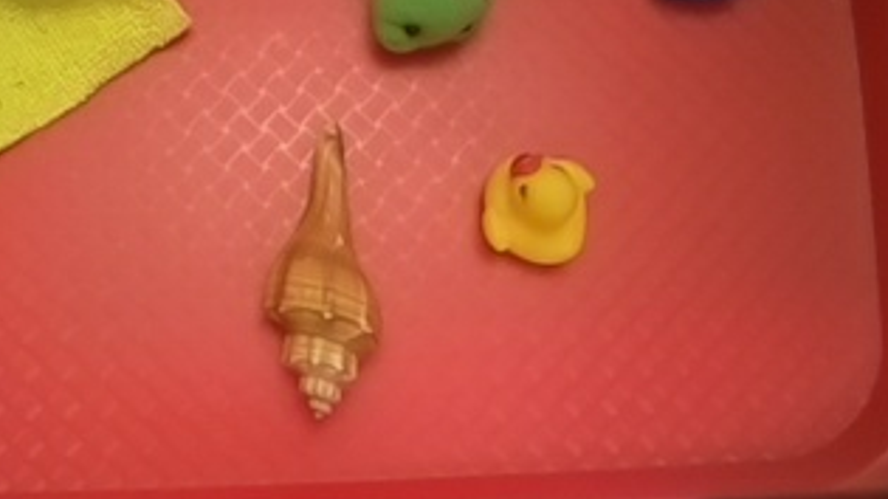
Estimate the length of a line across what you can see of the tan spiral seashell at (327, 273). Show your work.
Physical size ≈ 2.6 cm
Edges: (271, 285), (360, 267)
Apparent size = √((360 - 271)² + (285 - 267)²) = 91 px
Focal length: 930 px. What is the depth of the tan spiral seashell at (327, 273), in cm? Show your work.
Depth = focal length · physical size / apparent size = 930 · 2.6 / 91 = 26.6 cm
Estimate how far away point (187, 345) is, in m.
0.28
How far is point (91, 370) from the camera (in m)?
0.28
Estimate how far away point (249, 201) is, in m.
0.29
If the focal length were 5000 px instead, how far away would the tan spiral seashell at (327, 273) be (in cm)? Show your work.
Depth = focal length · physical size / apparent size = 5000 · 2.6 / 91 = 142.9 cm
